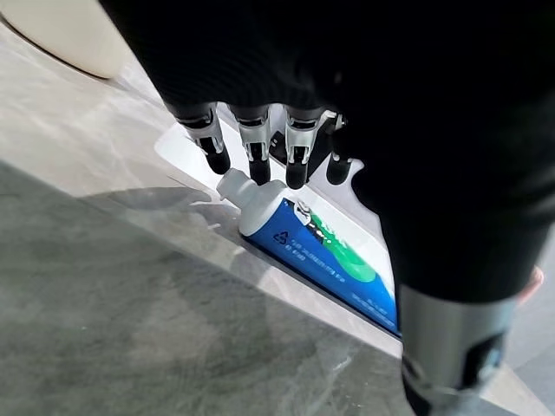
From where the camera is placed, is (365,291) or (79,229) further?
(365,291)

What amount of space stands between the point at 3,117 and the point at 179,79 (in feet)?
0.29

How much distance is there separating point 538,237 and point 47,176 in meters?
0.16

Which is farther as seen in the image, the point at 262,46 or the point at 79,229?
the point at 79,229

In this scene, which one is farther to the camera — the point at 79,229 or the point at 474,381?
the point at 79,229

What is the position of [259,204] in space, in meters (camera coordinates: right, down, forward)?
(-0.015, -0.012, 0.170)

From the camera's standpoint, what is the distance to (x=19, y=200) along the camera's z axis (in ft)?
0.37

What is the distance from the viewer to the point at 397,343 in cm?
22.6

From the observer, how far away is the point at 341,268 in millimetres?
194

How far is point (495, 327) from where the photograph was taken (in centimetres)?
7.3

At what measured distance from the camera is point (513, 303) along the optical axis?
72mm

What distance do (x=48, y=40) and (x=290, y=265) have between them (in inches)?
8.57

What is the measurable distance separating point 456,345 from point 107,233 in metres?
0.14

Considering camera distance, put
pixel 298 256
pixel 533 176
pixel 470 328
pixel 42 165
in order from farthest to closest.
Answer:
1. pixel 298 256
2. pixel 42 165
3. pixel 470 328
4. pixel 533 176

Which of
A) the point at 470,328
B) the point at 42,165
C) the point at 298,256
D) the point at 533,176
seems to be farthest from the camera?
the point at 298,256

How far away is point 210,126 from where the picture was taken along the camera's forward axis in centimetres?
13.2

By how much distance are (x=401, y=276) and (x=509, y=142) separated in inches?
1.69

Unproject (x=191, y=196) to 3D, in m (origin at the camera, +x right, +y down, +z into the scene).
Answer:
(-0.057, -0.017, 0.167)

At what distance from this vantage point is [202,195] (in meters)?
0.18

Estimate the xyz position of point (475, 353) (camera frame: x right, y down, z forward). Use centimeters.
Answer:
(5.3, 3.6, 7.6)

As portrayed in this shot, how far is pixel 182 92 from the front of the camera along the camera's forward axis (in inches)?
3.45

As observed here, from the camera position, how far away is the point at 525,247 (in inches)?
2.37

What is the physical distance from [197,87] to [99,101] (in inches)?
5.06
